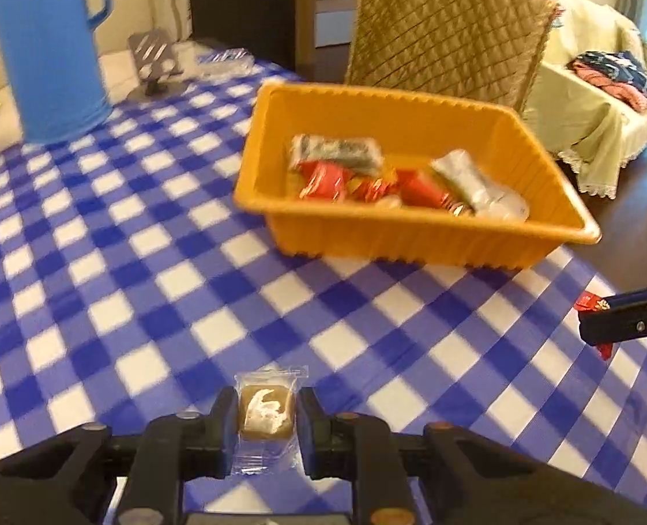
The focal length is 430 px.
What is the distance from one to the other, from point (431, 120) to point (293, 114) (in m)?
0.144

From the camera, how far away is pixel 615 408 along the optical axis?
25.0cm

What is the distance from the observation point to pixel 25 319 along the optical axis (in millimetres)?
260

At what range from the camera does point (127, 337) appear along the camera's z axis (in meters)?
0.261

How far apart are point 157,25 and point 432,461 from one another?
1.331m

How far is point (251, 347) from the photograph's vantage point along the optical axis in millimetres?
267

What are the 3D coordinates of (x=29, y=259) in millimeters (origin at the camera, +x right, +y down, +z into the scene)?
(-247, -6, 303)

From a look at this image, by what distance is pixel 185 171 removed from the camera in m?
0.403

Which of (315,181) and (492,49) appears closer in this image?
(315,181)

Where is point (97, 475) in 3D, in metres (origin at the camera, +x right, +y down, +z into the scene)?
(-0.046, 0.044, 0.073)

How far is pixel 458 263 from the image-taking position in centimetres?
33.4

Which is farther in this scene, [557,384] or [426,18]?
[426,18]

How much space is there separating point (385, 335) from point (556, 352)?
0.444 ft

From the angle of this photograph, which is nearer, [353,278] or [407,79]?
[353,278]

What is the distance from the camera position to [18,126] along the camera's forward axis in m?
0.485

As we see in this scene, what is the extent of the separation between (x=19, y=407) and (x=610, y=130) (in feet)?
6.347

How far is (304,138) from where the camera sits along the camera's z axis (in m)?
0.411

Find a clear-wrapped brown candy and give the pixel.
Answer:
(266, 415)
